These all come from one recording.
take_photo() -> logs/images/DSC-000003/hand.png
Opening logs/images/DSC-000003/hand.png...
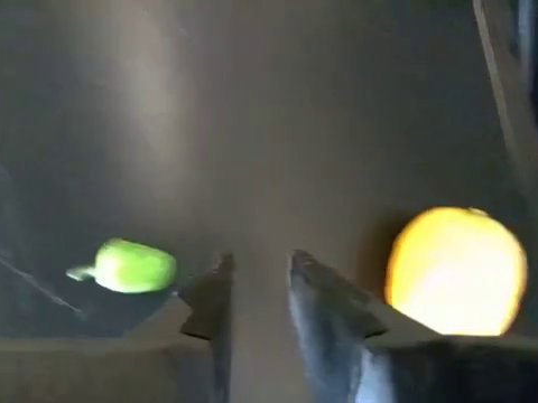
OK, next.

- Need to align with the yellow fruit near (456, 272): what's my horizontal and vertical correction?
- Right 9.8 cm / down 3.5 cm.
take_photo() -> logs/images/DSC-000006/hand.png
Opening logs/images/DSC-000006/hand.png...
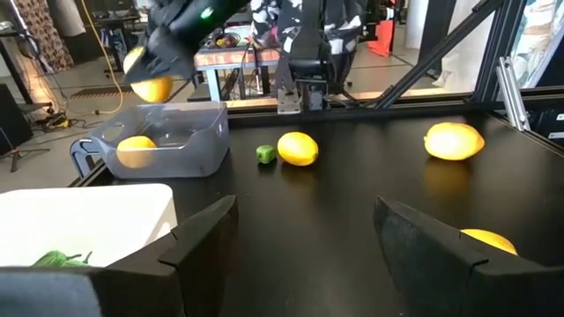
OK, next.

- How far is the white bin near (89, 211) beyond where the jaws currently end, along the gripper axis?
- 16.4 cm.
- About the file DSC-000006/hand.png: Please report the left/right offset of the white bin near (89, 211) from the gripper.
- Left 21.6 cm.
